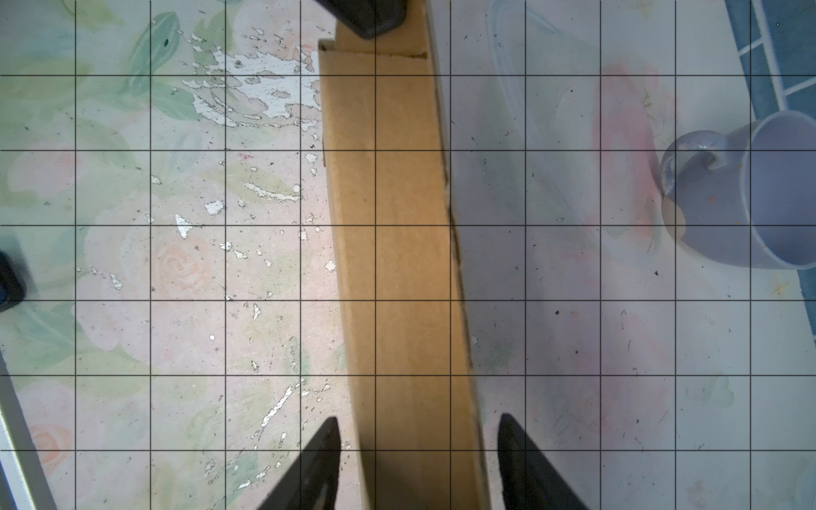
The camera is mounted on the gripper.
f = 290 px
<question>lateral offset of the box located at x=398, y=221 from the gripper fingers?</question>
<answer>left: 4 mm</answer>
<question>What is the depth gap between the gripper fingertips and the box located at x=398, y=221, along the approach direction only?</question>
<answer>~25 mm</answer>
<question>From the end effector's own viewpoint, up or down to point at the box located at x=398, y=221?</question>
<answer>up</answer>
